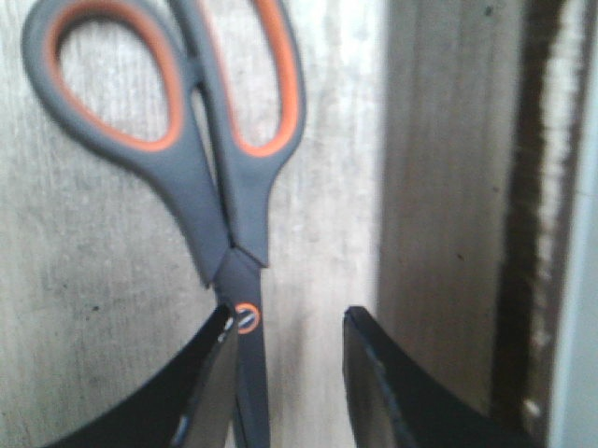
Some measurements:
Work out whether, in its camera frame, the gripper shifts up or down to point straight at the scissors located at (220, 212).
Up
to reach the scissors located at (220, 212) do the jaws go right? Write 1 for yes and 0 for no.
0
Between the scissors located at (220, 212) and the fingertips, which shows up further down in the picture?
The fingertips
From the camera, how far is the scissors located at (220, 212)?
About 15.4 cm
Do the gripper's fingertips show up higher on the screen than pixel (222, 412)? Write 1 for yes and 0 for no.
1
